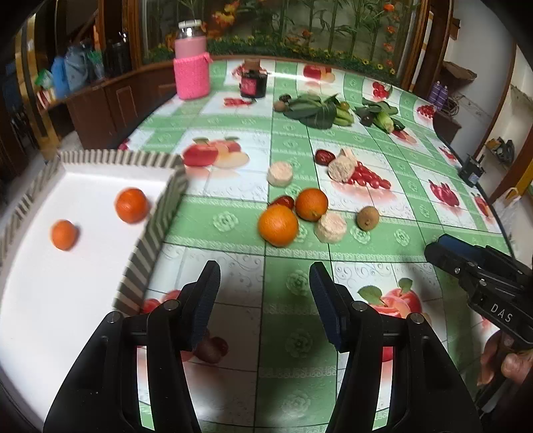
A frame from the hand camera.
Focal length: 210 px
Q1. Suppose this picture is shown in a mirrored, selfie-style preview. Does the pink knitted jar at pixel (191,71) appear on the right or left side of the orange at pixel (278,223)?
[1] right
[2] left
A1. [1]

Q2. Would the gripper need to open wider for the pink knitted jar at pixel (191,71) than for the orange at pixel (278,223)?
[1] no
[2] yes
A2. [2]

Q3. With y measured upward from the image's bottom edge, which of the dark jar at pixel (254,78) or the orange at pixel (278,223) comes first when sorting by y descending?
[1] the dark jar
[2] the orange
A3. [1]

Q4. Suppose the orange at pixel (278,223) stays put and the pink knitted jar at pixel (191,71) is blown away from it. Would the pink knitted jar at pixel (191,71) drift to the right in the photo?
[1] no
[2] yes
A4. [1]

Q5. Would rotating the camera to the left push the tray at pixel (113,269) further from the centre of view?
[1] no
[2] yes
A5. [1]

